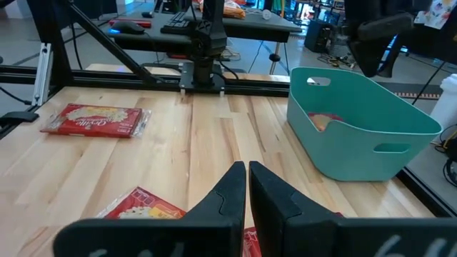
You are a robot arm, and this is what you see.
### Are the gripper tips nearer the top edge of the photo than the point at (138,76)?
no

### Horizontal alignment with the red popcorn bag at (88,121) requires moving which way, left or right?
left

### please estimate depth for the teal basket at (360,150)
about 35.6 centimetres

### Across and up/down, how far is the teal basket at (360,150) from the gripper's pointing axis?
right 19.6 centimetres, down 10.0 centimetres

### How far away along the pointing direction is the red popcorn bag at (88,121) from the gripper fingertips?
about 33.5 centimetres

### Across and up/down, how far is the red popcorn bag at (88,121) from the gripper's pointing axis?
left 28.7 centimetres, down 8.8 centimetres

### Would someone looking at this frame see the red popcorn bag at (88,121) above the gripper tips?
yes

